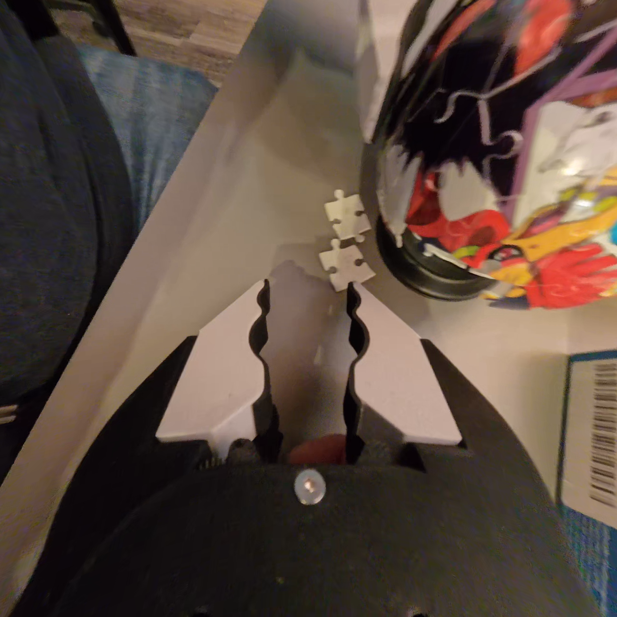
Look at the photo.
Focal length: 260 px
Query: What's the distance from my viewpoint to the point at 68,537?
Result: 4.6 cm
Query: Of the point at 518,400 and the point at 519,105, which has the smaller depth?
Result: the point at 519,105
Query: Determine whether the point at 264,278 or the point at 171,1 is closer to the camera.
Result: the point at 264,278
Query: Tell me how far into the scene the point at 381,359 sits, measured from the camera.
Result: 8.4 cm
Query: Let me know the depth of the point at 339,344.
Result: 16.4 cm
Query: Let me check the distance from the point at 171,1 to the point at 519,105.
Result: 200.6 cm
